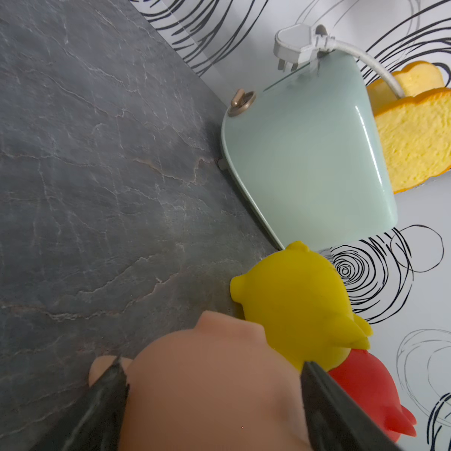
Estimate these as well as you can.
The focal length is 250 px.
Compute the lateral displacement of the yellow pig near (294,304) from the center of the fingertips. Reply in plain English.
The lateral shift required before the jaws line up with the yellow pig near (294,304) is 7.2 cm to the right.

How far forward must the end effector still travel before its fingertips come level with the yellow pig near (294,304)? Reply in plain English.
The approach-axis offset between the TCP and the yellow pig near (294,304) is 10.5 cm.

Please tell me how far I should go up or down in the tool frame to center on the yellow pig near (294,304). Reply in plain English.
The up/down move of the end effector in its own frame that lines it up with the yellow pig near (294,304) is 6.7 cm down.

